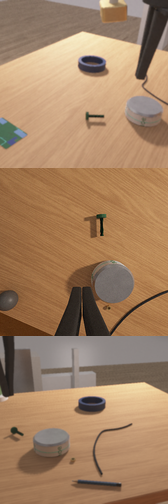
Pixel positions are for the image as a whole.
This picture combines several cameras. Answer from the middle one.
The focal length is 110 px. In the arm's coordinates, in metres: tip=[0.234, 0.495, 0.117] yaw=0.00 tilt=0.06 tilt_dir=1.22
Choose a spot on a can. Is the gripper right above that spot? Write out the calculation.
Can: at (112, 281)
Spot straight below the gripper: (80, 258)
Error right in the image ≈ 0.062 m
Error up in the image ≈ -0.040 m
Image right, in the arm's axes = (cos(yaw), sin(yaw)) = (cos(0.00), sin(0.00)) = (1.000, 0.000)
Image up, in the arm's axes = (-sin(yaw), cos(yaw)) = (0.000, 1.000)
Move = error right × image right + error up × image up = 0.062 × (1.000, 0.000) + (-0.040) × (0.000, 1.000) = (0.062, -0.040) m
Goal = tip + move = (0.234, 0.495) + (0.062, -0.040) = (0.296, 0.455) m
Distance to move = √(0.062² + (-0.040)²) = 0.074 m
Lined up (within 0.02 m)? 0.074 ≥ 0.02, so no
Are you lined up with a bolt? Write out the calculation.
Bolt: at (101, 222)
Spot straight below the gripper: (80, 258)
Error right in the image ≈ 0.043 m
Error up in the image ≈ 0.074 m
Image right, in the arm's axes = (cos(yaw), sin(yaw)) = (cos(0.00), sin(0.00)) = (1.000, 0.000)
Image up, in the arm's axes = (-sin(yaw), cos(yaw)) = (0.000, 1.000)
Move = error right × image right + error up × image up = 0.043 × (1.000, 0.000) + 0.074 × (0.000, 1.000) = (0.043, 0.074) m
Goal = tip + move = (0.234, 0.495) + (0.043, 0.074) = (0.277, 0.569) m
Distance to move = √(0.043² + 0.074²) = 0.086 m
Lined up (within 0.02 m)? 0.086 ≥ 0.02, so no
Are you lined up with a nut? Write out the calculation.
Nut: at (109, 308)
Spot straight below the gripper: (80, 258)
Error right in the image ≈ 0.068 m
Error up in the image ≈ -0.123 m
Image right, in the arm's axes = (cos(yaw), sin(yaw)) = (cos(0.00), sin(0.00)) = (1.000, 0.000)
Image up, in the arm's axes = (-sin(yaw), cos(yaw)) = (0.000, 1.000)
Move = error right × image right + error up × image up = 0.068 × (1.000, 0.000) + (-0.123) × (0.000, 1.000) = (0.068, -0.123) m
Goal = tip + move = (0.234, 0.495) + (0.068, -0.123) = (0.302, 0.372) m
Distance to move = √(0.068² + (-0.123)²) = 0.141 m
Lined up (within 0.02 m)? 0.141 ≥ 0.02, so no
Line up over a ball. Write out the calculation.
Ball: at (6, 300)
Spot straight below the gripper: (80, 258)
Error right in the image ≈ -0.144 m
Error up in the image ≈ -0.074 m
Image right, in the arm's axes = (cos(yaw), sin(yaw)) = (cos(0.00), sin(0.00)) = (1.000, 0.000)
Image up, in the arm's axes = (-sin(yaw), cos(yaw)) = (0.000, 1.000)
Move = error right × image right + error up × image up = -0.144 × (1.000, 0.000) + (-0.074) × (0.000, 1.000) = (-0.144, -0.074) m
Goal = tip + move = (0.234, 0.495) + (-0.144, -0.074) = (0.090, 0.421) m
Distance to move = √((-0.144)² + (-0.074)²) = 0.162 m
Lined up already (within 0.02 m)? 0.162 ≥ 0.02, so no
